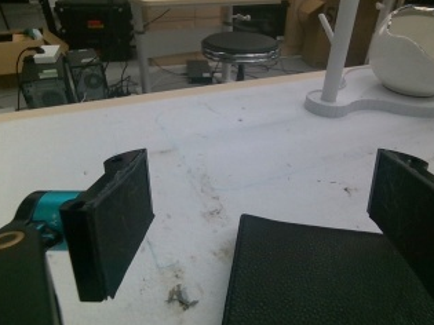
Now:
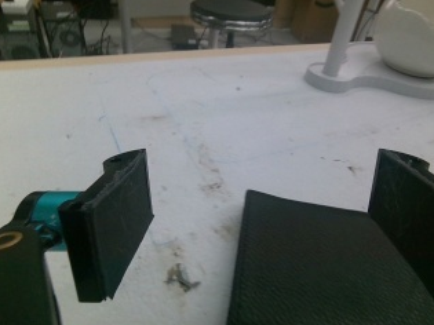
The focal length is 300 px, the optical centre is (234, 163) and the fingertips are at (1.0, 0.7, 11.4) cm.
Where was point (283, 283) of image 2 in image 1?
[272, 299]
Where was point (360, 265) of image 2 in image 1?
[347, 280]
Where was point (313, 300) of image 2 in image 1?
[299, 314]
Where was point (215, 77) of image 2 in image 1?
[219, 111]
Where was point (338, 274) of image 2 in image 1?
[325, 290]
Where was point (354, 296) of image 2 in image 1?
[339, 310]
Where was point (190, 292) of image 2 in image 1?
[189, 310]
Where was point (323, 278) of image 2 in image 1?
[310, 294]
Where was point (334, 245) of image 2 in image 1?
[323, 263]
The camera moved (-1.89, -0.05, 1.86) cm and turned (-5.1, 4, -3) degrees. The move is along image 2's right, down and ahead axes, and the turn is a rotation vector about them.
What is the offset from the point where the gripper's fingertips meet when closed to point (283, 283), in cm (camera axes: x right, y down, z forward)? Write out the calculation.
Same point in image 1: (272, 299)
Lens distortion: small
Without the rotation = (272, 299) rotated by (5.1, -4, 3) degrees = (244, 269)
Shift in x = 244 - 283 = -39 px
Pixels from centre = 244 - 234 = 10 px
Depth = (focal length × move right - pixels from centre × move ahead) / shift = (300 × (-1.89) - 10 × 1.86) / (-39) = (-567 - 18.6) / (-39) = -585.6 / (-39) = 15.0 cm
Right of the camera = (x - centre x) × depth / focal length = (283 - 234) × 15.0 / 300 = 2.5 cm
Down from the camera = (y - centre y) × depth / focal length = (283 - 163) × 15.0 / 300 = 6.0 cm
Offset = (right, down, depth) - fingertips = (2.5, 6.0, 15.0) - (1.0, 0.7, 11.4) = (1.5, 5.3, 3.6) cm
Between the fingers? no
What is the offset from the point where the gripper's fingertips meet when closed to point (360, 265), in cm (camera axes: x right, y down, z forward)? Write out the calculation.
Same point in image 1: (347, 280)
Lens distortion: small
Without the rotation = (347, 280) rotated by (5.1, -4, 3) degrees = (315, 253)
Shift in x = 315 - 360 = -45 px
Pixels from centre = 315 - 234 = 81 px
Depth = (focal length × move right - pixels from centre × move ahead) / shift = (300 × (-1.89) - 81 × 1.86) / (-45) = (-567 - 150.66) / (-45) = -717.66 / (-45) = 15.9 cm
Right of the camera = (x - centre x) × depth / focal length = (360 - 234) × 15.9 / 300 = 6.7 cm
Down from the camera = (y - centre y) × depth / focal length = (265 - 163) × 15.9 / 300 = 5.4 cm
Offset = (right, down, depth) - fingertips = (6.7, 5.4, 15.9) - (1.0, 0.7, 11.4) = (5.7, 4.7, 4.5) cm
Between the fingers? no
